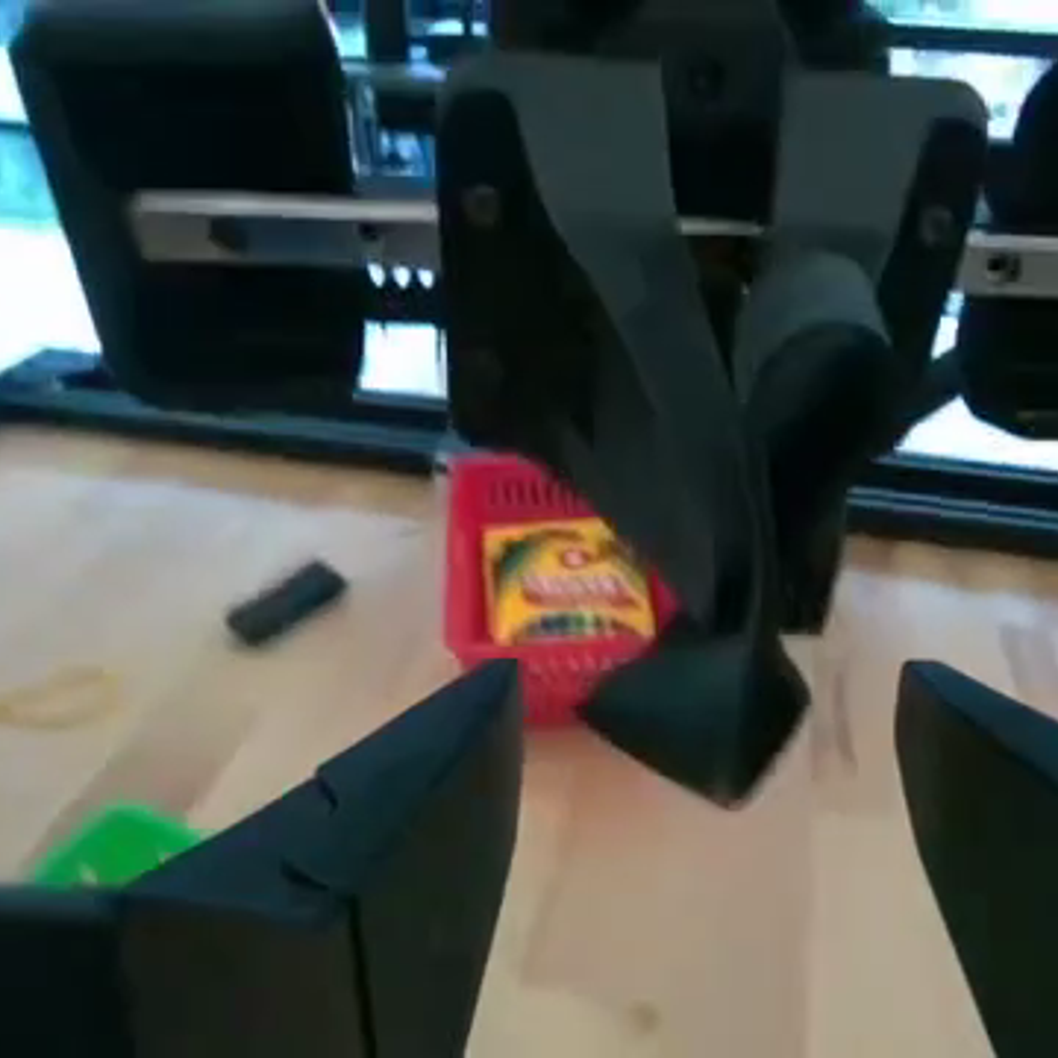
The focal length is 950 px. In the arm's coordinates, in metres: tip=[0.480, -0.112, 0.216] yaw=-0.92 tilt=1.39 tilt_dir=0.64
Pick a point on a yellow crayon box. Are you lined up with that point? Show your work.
Yellow crayon box: pixel (551, 583)
Spot straight below the gripper: (707, 704)
Error right in the picture ≈ -0.032 m
Error up in the picture ≈ 0.297 m
Picture right, in the arm's axes = (cos(yaw), sin(yaw)) = (cos(-0.92), sin(-0.92)) = (0.606, -0.796)
Picture up, in the arm's axes = (-sin(yaw), cos(yaw)) = (0.796, 0.606)
Move = error right × picture right + error up × picture up = -0.032 × (0.606, -0.796) + 0.297 × (0.796, 0.606) = (0.217, 0.205) m
Goal = tip + move = (0.480, -0.112) + (0.217, 0.205) = (0.697, 0.093) m
Length of the move = √(0.217² + 0.205²) = 0.299 m
Lined up (within 0.02 m)? 0.299 ≥ 0.02, so no
